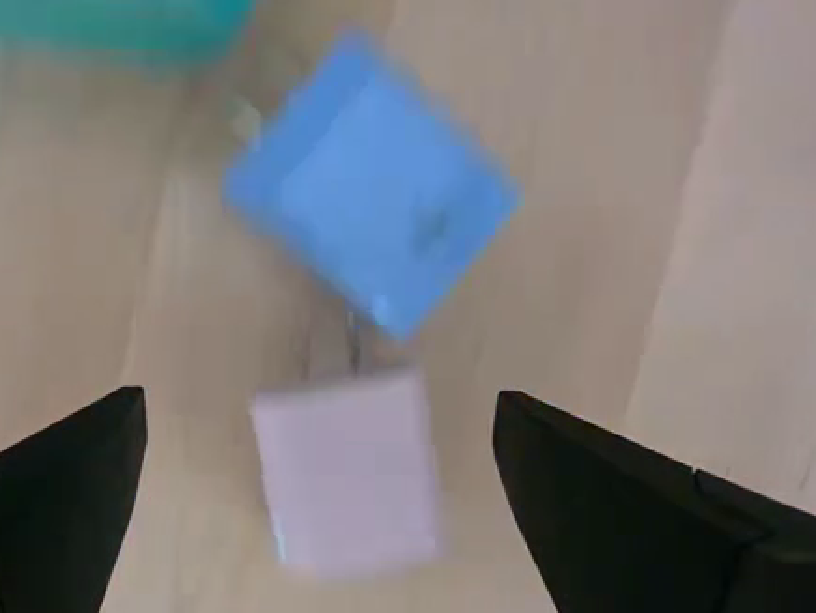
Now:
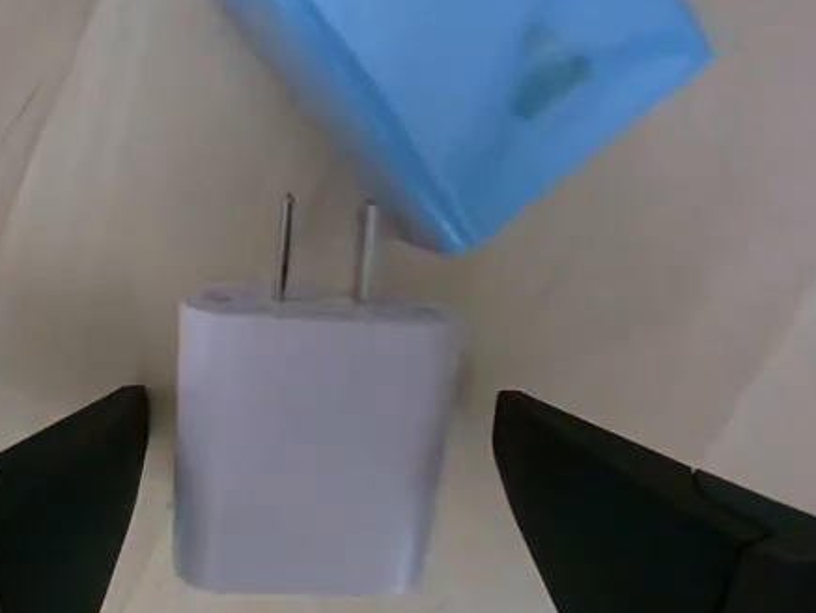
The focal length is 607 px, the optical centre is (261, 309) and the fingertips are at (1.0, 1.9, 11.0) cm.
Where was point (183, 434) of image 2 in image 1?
[265, 484]
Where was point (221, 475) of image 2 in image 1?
[293, 504]
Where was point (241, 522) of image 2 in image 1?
[312, 532]
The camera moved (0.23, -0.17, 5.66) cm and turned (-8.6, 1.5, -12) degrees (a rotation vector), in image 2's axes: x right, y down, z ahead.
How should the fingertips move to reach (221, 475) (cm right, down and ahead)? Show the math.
In image 1: (293, 504)
Lens distortion: small
Corrected for the turn = (293, 504) rotated by (8.6, -1.5, 12) degrees = (246, 409)
Disparity in y = 409 - 475 = -66 px
Pixels from centre = 409 - 309 = 100 px
Depth = (focal length * move down - pixels from centre * move ahead) / disparity = (607 * (-0.17) - 100 * 5.66) / (-66) = (-103.19 - 566) / (-66) = -669.19 / (-66) = 10.1 cm
Right of the camera = (x - centre x) * depth / focal length = (221 - 261) * 10.1 / 607 = -0.7 cm
Down from the camera = (y - centre y) * depth / focal length = (475 - 309) * 10.1 / 607 = 2.8 cm
From the fingertips = (right, down, depth) - fingertips = (-0.7, 2.8, 10.1) - (1.0, 1.9, 11.0) = (-1.7, 0.9, -0.9) cm
Between the fingers? yes
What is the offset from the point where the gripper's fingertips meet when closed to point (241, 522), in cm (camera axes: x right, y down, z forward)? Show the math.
In image 1: (312, 532)
Lens distortion: small
Corrected for the turn = (312, 532) rotated by (8.6, -1.5, 12) degrees = (258, 438)
Disparity in y = 438 - 522 = -84 px
Pixels from centre = 438 - 309 = 129 px
Depth = (focal length * move down - pixels from centre * move ahead) / disparity = (607 * (-0.17) - 129 * 5.66) / (-84) = (-103.19 - 730.14) / (-84) = -833.33 / (-84) = 9.9 cm
Right of the camera = (x - centre x) * depth / focal length = (241 - 261) * 9.9 / 607 = -0.3 cm
Down from the camera = (y - centre y) * depth / focal length = (522 - 309) * 9.9 / 607 = 3.5 cm
From the fingertips = (right, down, depth) - fingertips = (-0.3, 3.5, 9.9) - (1.0, 1.9, 11.0) = (-1.3, 1.6, -1.1) cm
Between the fingers? maybe
